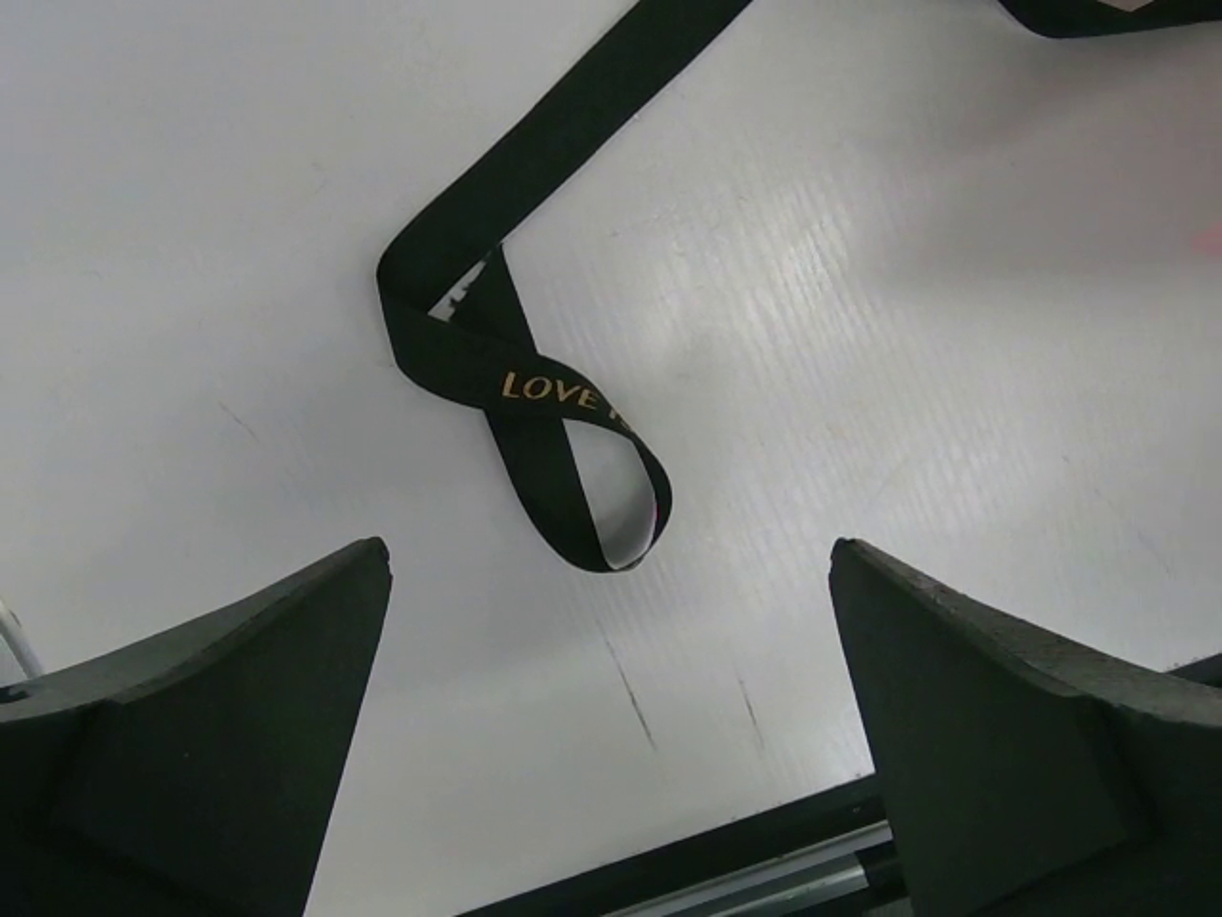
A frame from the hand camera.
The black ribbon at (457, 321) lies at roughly 25.9 cm from the camera.
